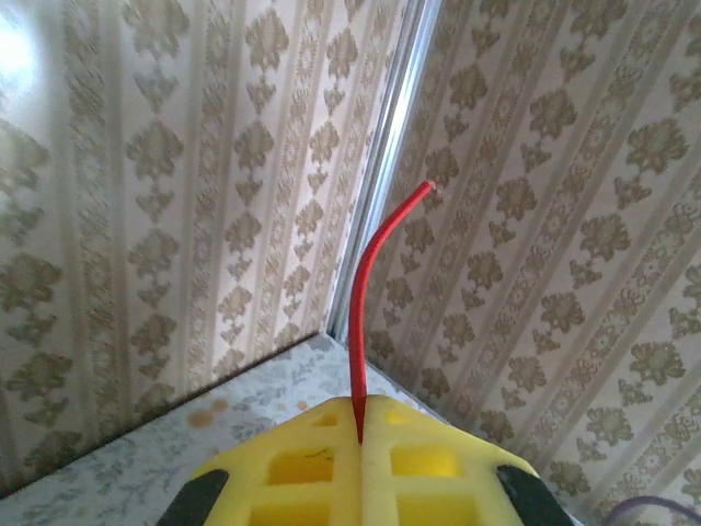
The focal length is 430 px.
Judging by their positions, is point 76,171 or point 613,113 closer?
point 76,171

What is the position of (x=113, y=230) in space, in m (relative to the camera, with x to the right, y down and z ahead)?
(-0.281, -0.039, 0.495)

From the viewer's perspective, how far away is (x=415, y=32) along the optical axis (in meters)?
0.69

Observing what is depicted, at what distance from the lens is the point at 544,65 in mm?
608

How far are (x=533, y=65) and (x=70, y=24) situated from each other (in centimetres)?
57.3

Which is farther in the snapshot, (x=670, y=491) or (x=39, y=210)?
(x=670, y=491)

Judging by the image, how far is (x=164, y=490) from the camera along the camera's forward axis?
1.907 feet

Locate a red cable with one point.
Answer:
(357, 318)

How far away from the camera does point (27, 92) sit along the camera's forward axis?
374 millimetres

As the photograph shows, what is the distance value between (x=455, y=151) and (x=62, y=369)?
0.66 metres

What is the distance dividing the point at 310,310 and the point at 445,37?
57.0 centimetres

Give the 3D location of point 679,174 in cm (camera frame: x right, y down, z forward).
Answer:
(41.8, -11.4, 54.2)

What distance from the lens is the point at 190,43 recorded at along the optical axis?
45.9cm

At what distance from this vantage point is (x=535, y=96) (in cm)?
62.6

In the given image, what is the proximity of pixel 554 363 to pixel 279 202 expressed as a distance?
523 millimetres

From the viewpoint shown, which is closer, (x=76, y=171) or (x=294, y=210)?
(x=76, y=171)

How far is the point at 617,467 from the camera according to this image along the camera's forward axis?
2.220 feet

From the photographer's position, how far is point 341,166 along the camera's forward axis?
0.76 metres
